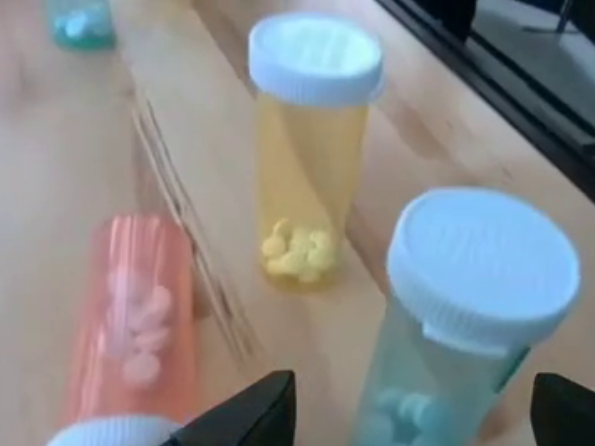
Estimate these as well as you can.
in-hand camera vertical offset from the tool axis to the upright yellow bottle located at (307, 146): 2 inches up
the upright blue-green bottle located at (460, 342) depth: 3 inches
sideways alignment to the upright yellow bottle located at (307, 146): 1 inch left
